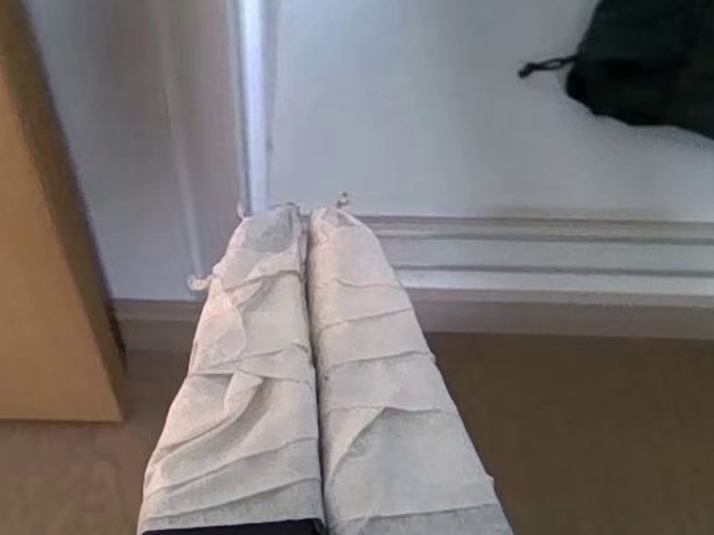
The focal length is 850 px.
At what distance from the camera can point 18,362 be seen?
0.697m

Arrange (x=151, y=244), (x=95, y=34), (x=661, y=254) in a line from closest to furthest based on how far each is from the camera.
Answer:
(x=95, y=34) < (x=151, y=244) < (x=661, y=254)

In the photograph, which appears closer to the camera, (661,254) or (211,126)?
(211,126)

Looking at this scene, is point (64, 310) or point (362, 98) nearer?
point (64, 310)

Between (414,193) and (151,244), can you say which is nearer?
(151,244)

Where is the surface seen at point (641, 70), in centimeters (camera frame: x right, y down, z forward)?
(30.1, -21.3, 97.8)

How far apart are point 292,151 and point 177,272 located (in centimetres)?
22.8

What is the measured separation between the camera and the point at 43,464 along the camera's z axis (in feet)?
2.557

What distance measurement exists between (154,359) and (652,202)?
0.541 m

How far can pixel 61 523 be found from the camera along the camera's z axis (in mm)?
748

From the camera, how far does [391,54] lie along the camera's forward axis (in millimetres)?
1048

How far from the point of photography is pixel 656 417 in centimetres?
87.0

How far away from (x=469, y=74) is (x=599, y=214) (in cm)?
23.7

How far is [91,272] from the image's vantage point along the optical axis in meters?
0.640

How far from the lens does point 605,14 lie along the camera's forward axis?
3.491 feet

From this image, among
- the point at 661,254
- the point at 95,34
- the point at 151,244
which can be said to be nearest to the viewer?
the point at 95,34

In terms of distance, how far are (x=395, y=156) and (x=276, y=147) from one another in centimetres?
13.1

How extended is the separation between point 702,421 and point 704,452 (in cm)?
3.3

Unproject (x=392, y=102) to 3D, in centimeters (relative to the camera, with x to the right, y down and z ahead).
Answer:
(3.6, -19.1, 100.0)

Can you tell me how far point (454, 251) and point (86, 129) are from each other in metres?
0.404

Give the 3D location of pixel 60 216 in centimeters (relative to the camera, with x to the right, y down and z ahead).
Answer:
(-20.5, -3.5, 55.9)

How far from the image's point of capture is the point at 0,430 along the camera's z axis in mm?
796

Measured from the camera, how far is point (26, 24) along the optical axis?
47.1 centimetres
